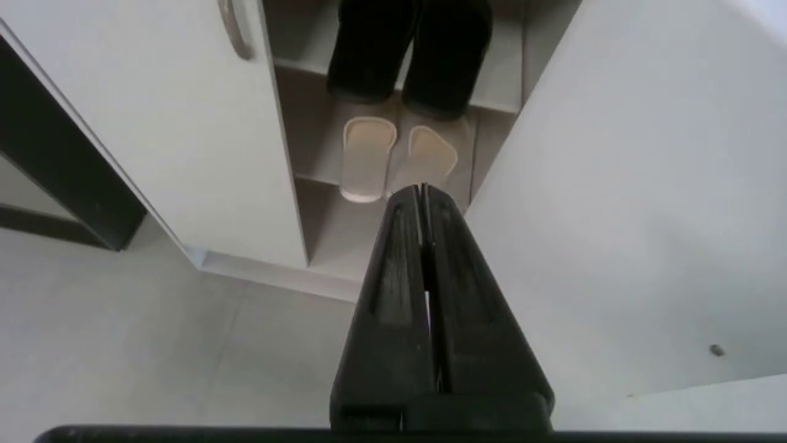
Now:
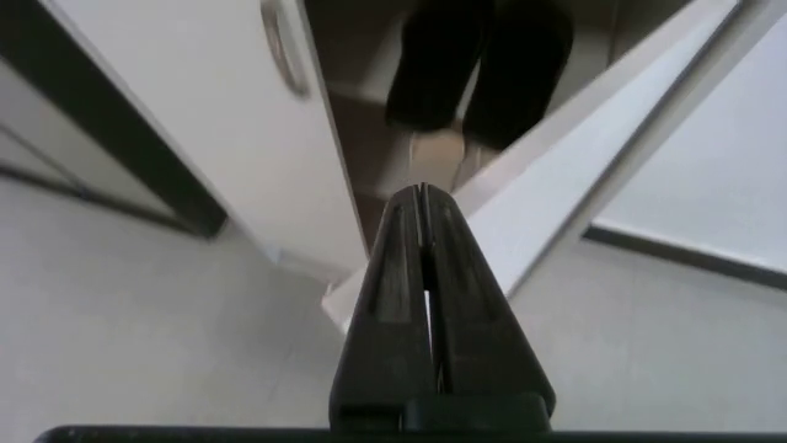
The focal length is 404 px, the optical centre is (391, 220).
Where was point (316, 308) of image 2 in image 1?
[248, 310]
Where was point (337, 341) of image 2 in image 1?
[273, 342]
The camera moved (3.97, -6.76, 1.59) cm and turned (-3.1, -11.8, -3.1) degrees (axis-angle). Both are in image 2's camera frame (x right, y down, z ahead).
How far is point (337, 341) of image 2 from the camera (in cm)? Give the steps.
Same point in image 1: (273, 342)
Lens distortion: small
Corrected for the turn = (273, 342) rotated by (3.1, 11.8, 3.1) degrees = (355, 310)
Disparity in y = 310 − 341 = -31 px
Pixels from centre = 310 − 220 = 90 px
Depth = (focal length × move down − pixels from centre × move ahead) / disparity = (404 × (-6.76) − 90 × 1.59) / (-31) = (-2731.04 − 143.1) / (-31) = -2874.14 / (-31) = 92.7 cm
